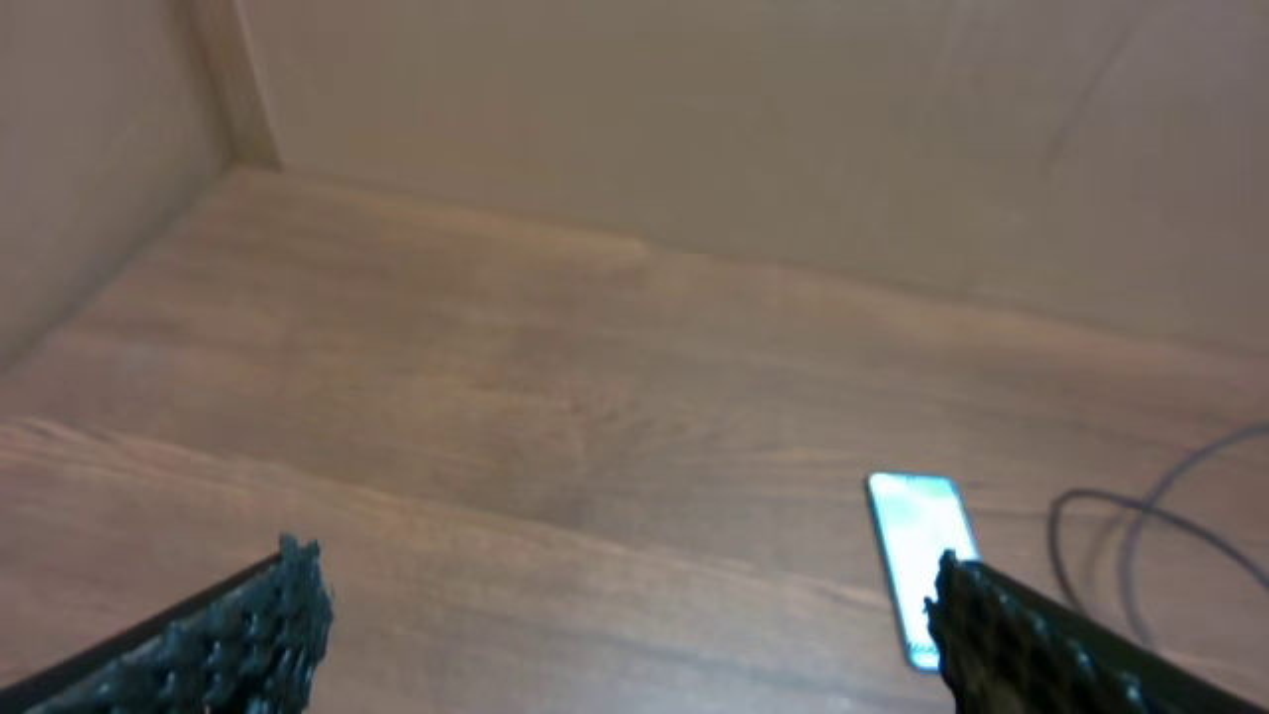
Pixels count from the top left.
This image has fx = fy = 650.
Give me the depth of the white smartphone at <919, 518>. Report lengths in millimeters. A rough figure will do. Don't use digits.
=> Five hundred nineteen millimetres
